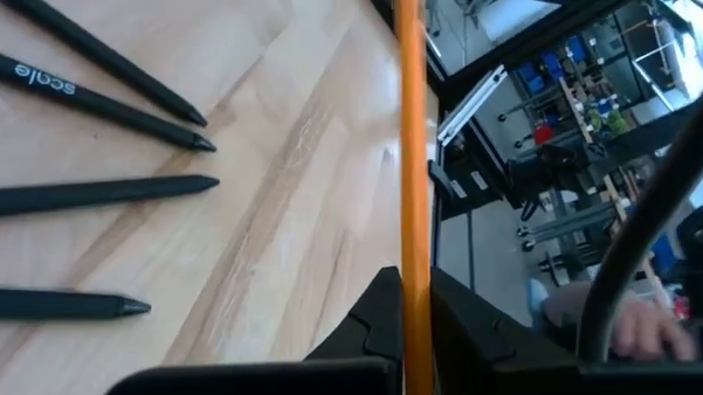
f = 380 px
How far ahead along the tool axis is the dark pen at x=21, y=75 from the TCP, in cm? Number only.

6

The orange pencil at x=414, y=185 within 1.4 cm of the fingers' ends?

No.

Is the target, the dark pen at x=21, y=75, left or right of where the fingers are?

left

